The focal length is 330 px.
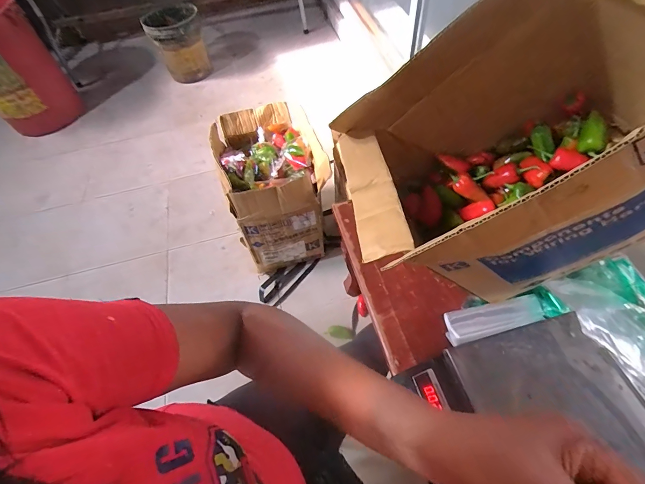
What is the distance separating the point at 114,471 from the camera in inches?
7.40

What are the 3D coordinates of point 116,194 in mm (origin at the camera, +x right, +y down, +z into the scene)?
(-993, -227, 1585)

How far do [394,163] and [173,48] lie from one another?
201.5 centimetres

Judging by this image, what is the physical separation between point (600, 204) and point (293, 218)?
0.779 meters

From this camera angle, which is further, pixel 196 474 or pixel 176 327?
pixel 176 327

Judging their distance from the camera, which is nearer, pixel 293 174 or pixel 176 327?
pixel 176 327

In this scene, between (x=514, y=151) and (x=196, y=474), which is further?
(x=514, y=151)

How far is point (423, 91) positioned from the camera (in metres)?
0.542

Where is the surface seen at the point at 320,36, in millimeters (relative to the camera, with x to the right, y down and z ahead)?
(-13, -1371, 2201)

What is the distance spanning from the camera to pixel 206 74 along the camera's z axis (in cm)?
216.4

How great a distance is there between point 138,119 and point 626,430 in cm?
246.5

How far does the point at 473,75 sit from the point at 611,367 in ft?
1.616

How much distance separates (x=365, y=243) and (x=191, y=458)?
0.325 metres

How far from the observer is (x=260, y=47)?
7.215 feet

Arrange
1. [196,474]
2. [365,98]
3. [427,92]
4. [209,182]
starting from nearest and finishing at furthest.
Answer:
[196,474] < [365,98] < [427,92] < [209,182]

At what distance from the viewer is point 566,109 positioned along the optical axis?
598mm

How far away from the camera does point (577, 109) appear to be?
1.946 feet

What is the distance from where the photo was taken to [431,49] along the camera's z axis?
0.441m

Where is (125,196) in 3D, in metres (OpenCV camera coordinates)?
(-0.936, -0.214, 1.564)

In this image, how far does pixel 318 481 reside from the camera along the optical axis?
1.373 feet

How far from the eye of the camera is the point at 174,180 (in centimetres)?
161.4

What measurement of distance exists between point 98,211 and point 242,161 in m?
1.037

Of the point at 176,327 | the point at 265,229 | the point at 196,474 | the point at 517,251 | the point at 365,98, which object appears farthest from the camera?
the point at 265,229
